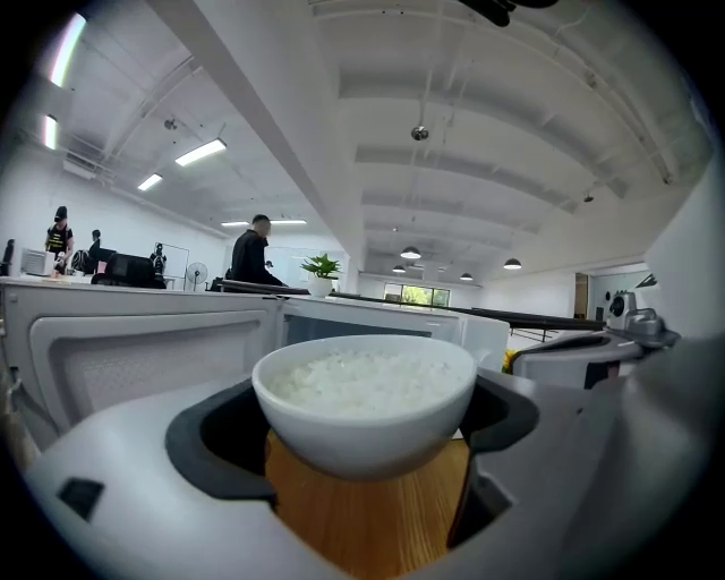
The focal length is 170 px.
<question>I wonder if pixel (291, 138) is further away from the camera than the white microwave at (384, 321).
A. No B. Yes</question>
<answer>B.</answer>
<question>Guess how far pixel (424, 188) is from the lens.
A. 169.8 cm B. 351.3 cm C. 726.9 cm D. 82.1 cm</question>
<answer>B.</answer>
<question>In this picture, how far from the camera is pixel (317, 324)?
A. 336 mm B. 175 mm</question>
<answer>A.</answer>
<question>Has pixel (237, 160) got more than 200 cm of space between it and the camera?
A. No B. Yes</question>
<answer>B.</answer>
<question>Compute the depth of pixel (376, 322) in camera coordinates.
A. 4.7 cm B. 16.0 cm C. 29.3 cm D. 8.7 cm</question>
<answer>C.</answer>
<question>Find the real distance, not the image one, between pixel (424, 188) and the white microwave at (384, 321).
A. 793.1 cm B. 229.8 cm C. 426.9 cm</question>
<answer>C.</answer>
